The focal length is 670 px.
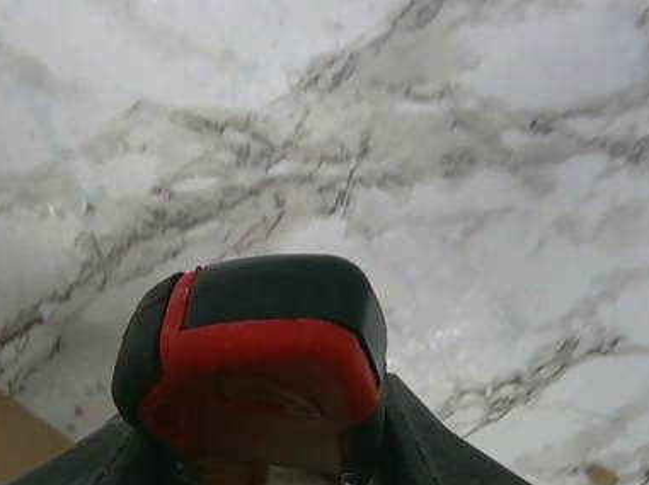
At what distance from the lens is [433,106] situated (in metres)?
0.279

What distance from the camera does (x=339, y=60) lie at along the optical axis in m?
0.273

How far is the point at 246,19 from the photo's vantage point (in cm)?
26.8

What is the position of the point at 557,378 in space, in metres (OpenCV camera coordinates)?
(0.104, 0.061, 0.294)

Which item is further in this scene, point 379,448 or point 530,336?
point 530,336

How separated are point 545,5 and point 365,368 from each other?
24.6 cm

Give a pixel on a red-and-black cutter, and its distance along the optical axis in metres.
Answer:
(254, 349), 0.075 metres

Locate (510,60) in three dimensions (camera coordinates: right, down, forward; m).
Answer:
(0.076, -0.074, 0.281)

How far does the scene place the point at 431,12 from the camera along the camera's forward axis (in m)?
0.276

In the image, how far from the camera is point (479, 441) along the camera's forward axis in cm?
29.2

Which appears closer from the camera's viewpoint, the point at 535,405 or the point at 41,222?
the point at 41,222

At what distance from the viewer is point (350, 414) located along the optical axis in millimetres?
86

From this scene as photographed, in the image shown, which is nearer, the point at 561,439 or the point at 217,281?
the point at 217,281

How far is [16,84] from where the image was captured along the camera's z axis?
26.1cm

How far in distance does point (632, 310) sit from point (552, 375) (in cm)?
4.5

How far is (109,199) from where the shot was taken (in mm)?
268

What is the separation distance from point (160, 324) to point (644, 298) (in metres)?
0.269

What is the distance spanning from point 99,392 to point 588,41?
249mm
